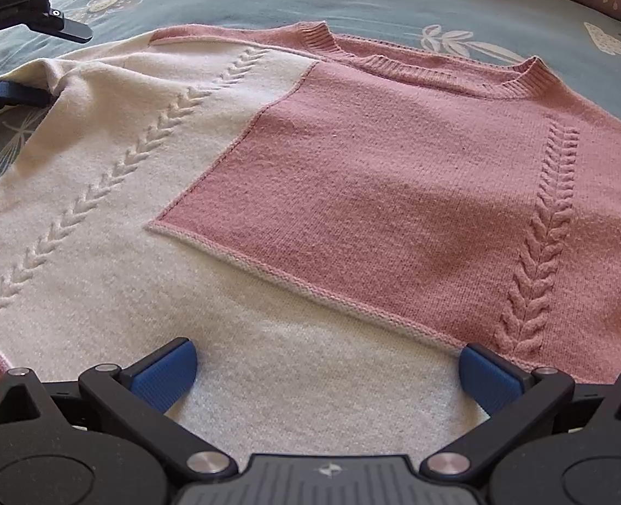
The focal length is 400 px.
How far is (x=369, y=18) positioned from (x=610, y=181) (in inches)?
12.13

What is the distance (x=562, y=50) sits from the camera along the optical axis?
0.35 m

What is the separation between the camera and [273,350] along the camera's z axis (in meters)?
0.15

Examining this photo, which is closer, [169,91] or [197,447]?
[197,447]

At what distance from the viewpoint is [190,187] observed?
20.7cm

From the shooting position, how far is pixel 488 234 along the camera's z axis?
17.4 cm

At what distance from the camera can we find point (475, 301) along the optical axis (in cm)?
15.7

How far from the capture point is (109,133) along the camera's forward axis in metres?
0.25

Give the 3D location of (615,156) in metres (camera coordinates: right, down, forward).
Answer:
(0.210, -0.067, 0.218)

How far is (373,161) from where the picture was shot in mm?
211

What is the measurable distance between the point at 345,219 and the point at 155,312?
93 millimetres

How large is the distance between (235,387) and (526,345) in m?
0.11

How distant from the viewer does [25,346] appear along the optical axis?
148 millimetres

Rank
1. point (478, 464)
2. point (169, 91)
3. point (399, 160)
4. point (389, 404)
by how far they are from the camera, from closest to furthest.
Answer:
1. point (478, 464)
2. point (389, 404)
3. point (399, 160)
4. point (169, 91)

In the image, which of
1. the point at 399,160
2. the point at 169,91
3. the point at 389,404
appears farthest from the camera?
the point at 169,91

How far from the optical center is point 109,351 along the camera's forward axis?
14.7cm

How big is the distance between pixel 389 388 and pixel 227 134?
0.559ft

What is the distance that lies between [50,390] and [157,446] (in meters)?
0.04

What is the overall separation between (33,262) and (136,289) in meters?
0.07

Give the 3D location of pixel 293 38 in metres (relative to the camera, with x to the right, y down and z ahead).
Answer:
(-0.017, -0.192, 0.330)

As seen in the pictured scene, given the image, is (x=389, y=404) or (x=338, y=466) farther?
(x=389, y=404)

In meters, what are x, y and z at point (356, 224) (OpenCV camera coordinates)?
(0.021, -0.013, 0.183)

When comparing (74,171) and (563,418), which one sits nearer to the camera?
(563,418)
